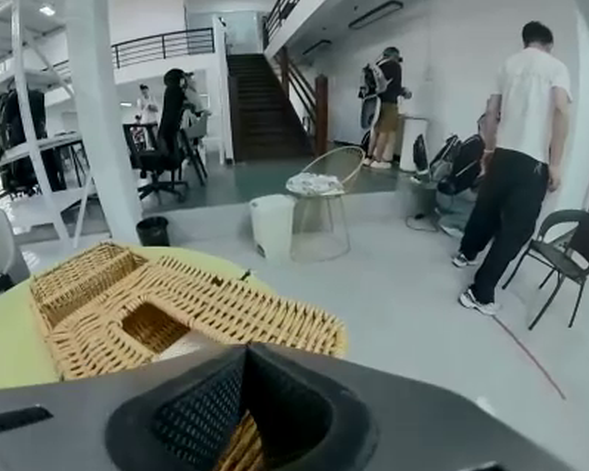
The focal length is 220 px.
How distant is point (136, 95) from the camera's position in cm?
464.3

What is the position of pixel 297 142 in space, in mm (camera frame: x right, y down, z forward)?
(82, -1578, 3639)

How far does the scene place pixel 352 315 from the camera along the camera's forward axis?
3.949 feet

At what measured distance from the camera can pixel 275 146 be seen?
350.7cm

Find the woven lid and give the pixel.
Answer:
(225,309)

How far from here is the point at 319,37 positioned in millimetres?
3830

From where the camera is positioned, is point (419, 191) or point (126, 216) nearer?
point (126, 216)

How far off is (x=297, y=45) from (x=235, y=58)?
188.6 centimetres

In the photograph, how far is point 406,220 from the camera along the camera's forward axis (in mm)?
2221

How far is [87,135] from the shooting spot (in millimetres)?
993

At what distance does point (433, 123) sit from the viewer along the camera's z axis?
2.666 meters

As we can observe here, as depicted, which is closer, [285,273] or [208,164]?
[285,273]

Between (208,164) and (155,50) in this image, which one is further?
(155,50)

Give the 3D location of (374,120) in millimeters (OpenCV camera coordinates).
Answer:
(1069, -1466, 2684)

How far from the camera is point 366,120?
274.1 cm

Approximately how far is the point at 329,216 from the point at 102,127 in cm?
184.0

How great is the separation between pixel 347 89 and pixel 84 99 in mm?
4704

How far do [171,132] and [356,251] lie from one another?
178.4 cm
